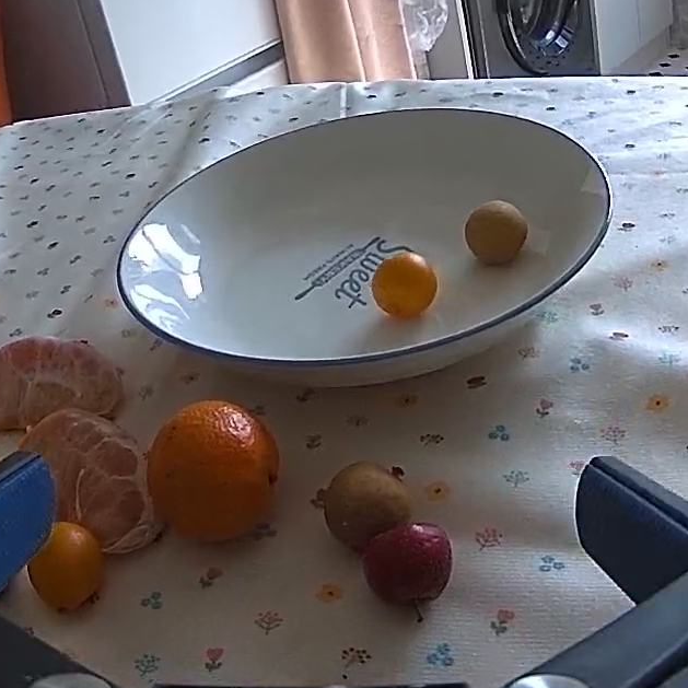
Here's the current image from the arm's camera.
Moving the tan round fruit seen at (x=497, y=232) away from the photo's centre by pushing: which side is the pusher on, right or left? Left
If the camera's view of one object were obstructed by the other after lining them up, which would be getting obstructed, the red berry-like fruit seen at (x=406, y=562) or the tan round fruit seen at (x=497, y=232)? The tan round fruit
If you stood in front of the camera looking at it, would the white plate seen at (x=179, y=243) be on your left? No
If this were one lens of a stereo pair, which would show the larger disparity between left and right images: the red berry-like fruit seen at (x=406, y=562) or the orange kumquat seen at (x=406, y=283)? The red berry-like fruit
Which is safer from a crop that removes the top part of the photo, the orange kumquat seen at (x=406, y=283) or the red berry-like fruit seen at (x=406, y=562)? The red berry-like fruit
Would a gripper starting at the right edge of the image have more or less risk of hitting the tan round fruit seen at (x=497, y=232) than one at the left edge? More
